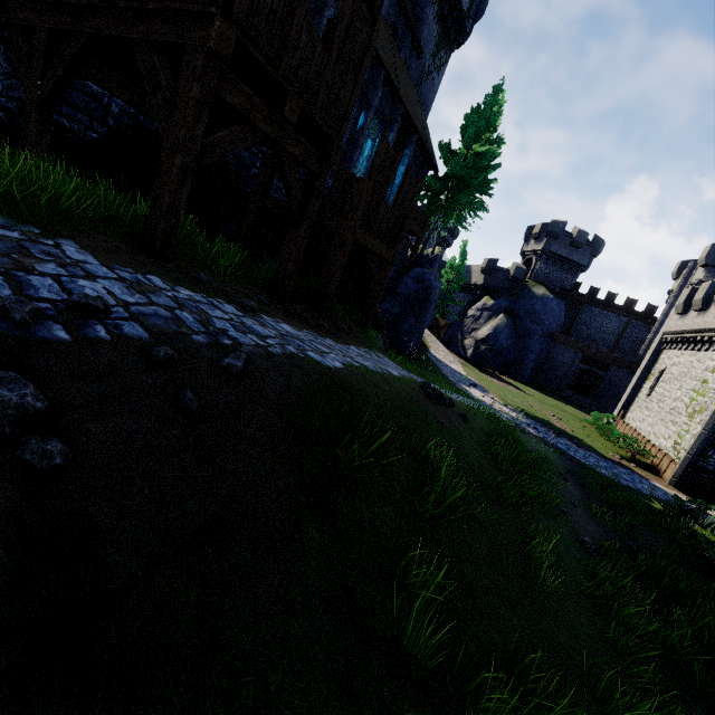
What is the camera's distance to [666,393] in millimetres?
23297

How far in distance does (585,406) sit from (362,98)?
33.3 meters

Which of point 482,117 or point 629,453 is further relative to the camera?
point 482,117

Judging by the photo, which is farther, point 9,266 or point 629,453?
point 629,453

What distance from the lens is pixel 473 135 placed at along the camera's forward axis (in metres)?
23.5

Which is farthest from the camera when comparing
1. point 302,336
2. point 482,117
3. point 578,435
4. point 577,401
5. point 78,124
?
point 577,401

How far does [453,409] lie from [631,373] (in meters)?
36.0

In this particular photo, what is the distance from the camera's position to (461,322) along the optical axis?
41.1 m

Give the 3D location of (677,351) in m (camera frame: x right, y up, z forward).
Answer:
(22.13, 0.42, 24.72)

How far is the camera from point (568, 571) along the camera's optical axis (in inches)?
249

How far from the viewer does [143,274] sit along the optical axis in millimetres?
3945

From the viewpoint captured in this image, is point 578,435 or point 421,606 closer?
point 421,606

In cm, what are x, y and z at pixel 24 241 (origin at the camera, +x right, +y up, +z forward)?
(-289, 100, 310)

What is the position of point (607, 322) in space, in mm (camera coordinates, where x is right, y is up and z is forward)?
(28963, 4082, 41469)

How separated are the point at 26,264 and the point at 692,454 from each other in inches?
953

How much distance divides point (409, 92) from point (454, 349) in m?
24.6

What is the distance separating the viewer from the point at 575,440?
18891 millimetres

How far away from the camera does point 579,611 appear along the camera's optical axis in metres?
5.45

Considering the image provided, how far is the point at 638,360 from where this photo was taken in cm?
3772

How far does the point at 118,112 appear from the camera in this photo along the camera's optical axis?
29.9 ft

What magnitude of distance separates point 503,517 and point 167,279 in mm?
6261

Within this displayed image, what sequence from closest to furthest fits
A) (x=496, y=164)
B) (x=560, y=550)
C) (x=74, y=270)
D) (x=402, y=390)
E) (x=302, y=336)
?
(x=74, y=270)
(x=302, y=336)
(x=402, y=390)
(x=560, y=550)
(x=496, y=164)

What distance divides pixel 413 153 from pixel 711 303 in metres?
21.0
